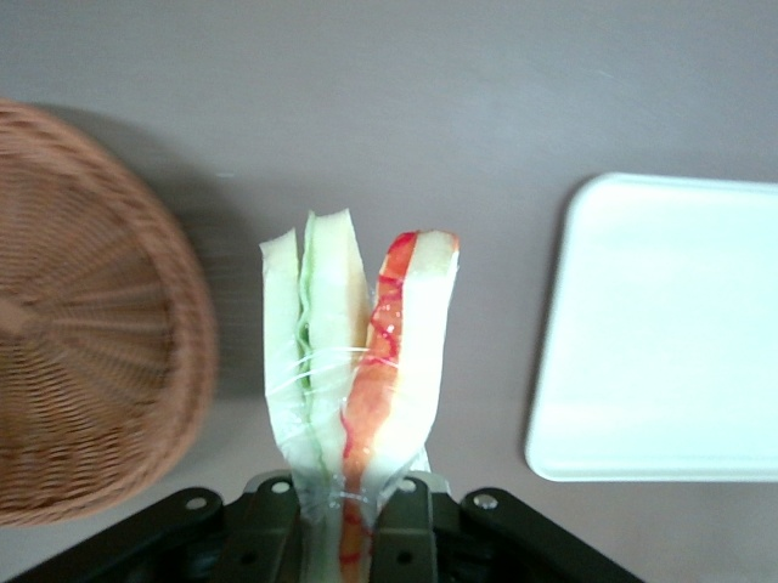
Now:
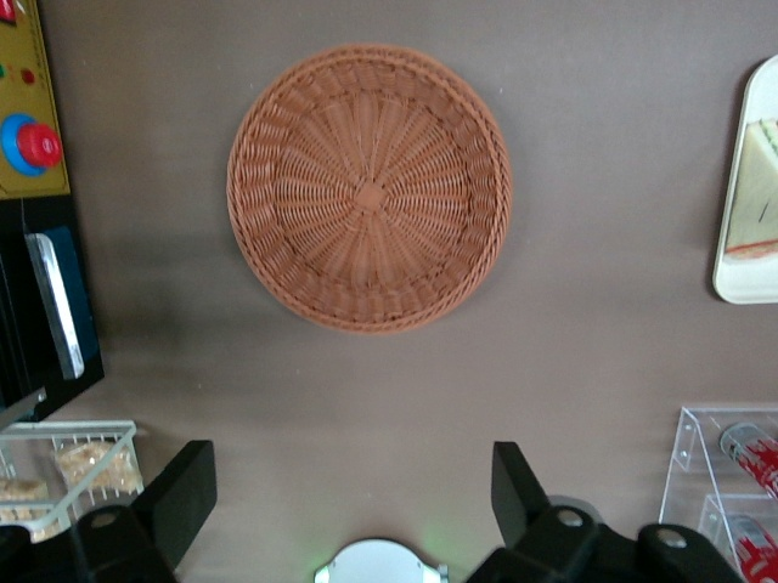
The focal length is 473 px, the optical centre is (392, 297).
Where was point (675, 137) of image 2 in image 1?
[480, 266]
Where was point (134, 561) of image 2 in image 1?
on the gripper
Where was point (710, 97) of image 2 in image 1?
[526, 218]
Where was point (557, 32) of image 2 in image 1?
[307, 99]
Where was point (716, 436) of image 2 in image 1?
out of view
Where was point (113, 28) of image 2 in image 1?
out of view
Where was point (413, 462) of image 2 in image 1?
out of view
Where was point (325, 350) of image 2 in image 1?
out of view
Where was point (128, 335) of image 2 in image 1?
out of view
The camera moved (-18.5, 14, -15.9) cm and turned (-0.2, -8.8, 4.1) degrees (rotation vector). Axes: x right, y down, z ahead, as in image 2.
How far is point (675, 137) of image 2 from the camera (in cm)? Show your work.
Match in image 1: (480, 266)
Lens distortion: small
With the camera's turn undone = (480, 266) rotated by (0.2, 8.8, -4.1) degrees = (555, 254)
Disparity in x = 555 - 675 = -120 px
Pixels from centre = 555 - 392 = 163 px
Depth = (focal length · move right - pixels from centre · move ahead) / disparity = (473 · (-18.5) - 163 · (-15.9)) / (-120) = (-8750.5 - (-2591.7)) / (-120) = -6158.8 / (-120) = 51.3 cm
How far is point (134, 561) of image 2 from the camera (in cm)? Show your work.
Match in image 1: it moves with the camera, so can't triangulate
Depth by eye ≈ 8.6 cm
